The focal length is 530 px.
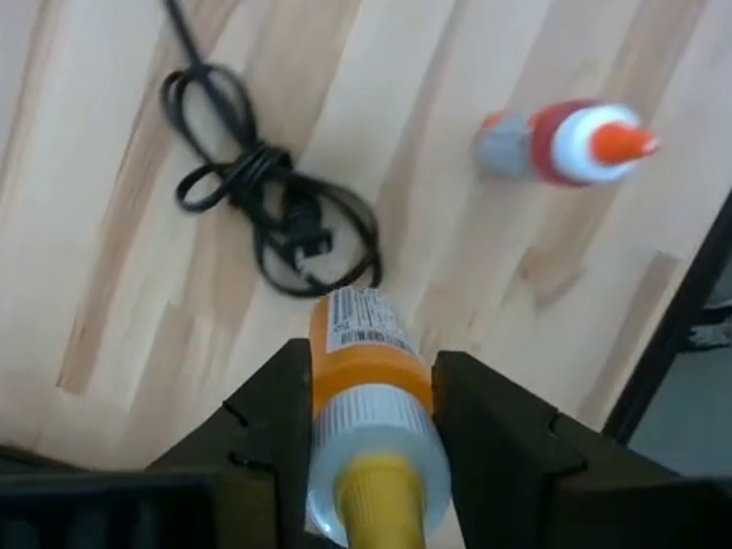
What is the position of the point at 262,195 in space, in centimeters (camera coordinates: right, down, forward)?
(-5.4, -4.1, 26.9)

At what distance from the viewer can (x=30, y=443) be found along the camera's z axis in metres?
0.301

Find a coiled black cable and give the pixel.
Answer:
(270, 205)

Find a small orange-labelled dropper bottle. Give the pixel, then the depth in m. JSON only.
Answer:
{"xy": [366, 404], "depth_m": 0.093}

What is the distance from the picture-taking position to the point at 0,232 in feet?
0.883

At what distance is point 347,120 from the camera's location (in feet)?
0.926

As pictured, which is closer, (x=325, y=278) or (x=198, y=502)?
(x=198, y=502)

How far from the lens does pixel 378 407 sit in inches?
3.64

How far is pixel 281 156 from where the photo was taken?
0.873 feet

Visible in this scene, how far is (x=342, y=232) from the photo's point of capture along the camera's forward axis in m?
0.294

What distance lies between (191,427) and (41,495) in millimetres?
303

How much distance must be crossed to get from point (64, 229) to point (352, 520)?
0.838ft

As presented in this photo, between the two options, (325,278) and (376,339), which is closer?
(376,339)

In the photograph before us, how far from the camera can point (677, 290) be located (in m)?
0.339

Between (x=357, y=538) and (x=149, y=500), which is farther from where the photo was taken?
(x=357, y=538)

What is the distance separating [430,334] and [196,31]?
210mm

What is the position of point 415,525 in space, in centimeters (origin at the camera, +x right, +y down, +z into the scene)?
(0.8, 3.9, 8.2)

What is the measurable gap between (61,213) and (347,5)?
0.607 feet

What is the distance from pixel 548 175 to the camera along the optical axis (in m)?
0.222
